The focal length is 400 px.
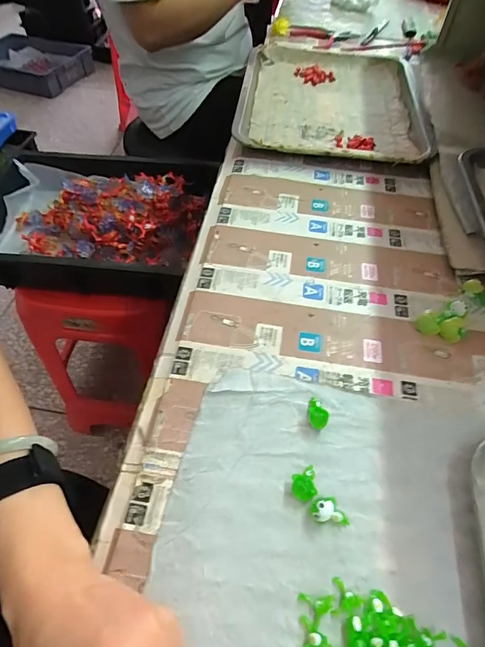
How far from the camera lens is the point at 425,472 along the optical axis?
28.5cm

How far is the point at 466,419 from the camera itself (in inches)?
12.22

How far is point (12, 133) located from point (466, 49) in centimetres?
221.1

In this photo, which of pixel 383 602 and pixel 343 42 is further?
pixel 343 42

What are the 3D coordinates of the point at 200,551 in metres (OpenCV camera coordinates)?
(-0.027, 0.145, 0.253)

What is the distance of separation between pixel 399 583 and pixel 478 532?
6.6 centimetres

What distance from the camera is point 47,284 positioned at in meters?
0.71

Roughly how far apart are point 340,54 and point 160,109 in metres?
0.45

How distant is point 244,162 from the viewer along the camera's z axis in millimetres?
508

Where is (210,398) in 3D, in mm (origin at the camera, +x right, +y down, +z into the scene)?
(-25, 60, 315)

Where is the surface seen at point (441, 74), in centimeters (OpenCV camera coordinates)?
(32.2, -40.3, 64.3)

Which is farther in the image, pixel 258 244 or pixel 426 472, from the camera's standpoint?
pixel 258 244

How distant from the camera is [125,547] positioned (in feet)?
0.84

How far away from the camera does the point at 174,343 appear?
35.1 cm

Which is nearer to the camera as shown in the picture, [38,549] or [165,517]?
[38,549]

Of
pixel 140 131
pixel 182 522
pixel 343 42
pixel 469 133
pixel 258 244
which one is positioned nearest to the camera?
pixel 182 522

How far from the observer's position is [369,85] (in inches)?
25.12

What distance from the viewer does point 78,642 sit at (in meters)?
0.18

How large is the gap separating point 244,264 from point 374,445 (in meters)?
0.21

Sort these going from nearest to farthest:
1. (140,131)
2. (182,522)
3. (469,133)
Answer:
(182,522), (469,133), (140,131)

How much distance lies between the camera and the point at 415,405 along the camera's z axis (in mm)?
318

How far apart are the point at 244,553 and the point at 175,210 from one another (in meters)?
0.63

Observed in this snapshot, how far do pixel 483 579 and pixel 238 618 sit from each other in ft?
0.51
